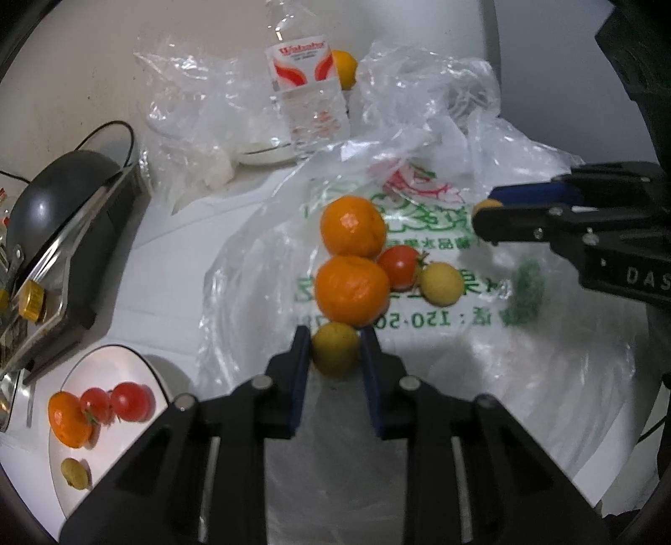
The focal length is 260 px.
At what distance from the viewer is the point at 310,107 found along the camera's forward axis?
7.96 inches

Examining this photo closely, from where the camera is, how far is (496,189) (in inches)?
5.04

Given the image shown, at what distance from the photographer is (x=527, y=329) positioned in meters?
0.115

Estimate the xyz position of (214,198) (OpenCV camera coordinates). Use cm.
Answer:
(-15.4, -9.4, 30.0)

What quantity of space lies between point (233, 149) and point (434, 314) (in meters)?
0.286

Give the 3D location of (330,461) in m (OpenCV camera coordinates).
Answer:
(-0.002, 0.088, 0.095)

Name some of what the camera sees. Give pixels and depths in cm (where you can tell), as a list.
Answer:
- red tomato (400, 262): 14.2 cm
- printed plastic bag (440, 344): 12.7 cm
- small yellow fruit (336, 350): 11.0 cm
- white plate (101, 365)

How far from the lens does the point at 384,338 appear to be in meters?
0.136

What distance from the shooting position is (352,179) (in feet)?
0.616

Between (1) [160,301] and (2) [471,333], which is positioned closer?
(2) [471,333]

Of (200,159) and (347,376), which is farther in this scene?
(200,159)

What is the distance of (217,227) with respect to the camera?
0.251m

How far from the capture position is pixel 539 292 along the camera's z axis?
123 mm

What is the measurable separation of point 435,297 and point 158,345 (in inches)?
7.77

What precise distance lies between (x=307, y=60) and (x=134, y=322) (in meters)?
0.279

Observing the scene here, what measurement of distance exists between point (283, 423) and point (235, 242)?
0.338 feet

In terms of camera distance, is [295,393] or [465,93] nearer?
[295,393]

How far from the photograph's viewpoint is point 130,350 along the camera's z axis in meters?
0.117
